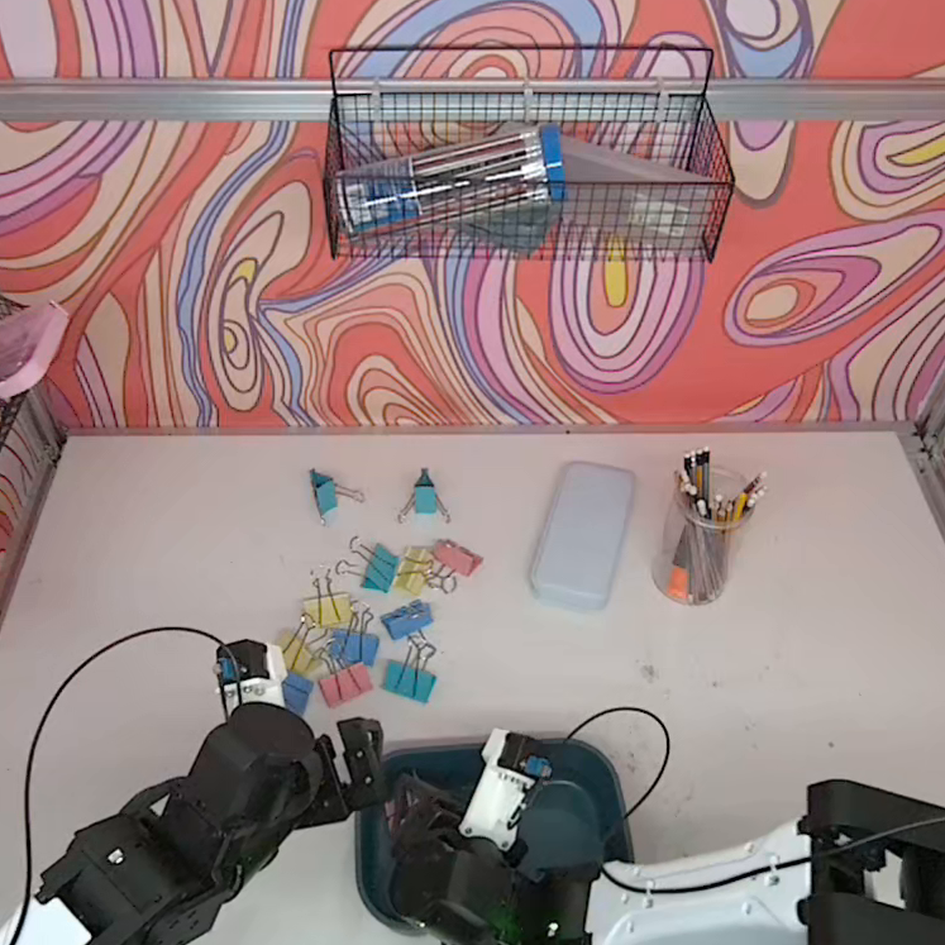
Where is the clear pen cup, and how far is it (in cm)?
(707, 510), 93.3 cm
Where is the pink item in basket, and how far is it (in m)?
(5, 357), 0.786 m
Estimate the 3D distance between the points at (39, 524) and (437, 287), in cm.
57.1
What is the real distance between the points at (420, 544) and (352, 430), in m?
0.236
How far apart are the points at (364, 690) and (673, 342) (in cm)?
58.2
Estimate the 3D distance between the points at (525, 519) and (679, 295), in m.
0.329
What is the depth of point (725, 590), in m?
1.055
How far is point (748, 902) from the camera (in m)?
0.511
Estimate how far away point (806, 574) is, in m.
1.076
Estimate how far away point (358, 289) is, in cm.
110.4
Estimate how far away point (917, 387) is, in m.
1.234
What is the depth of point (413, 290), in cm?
111.3
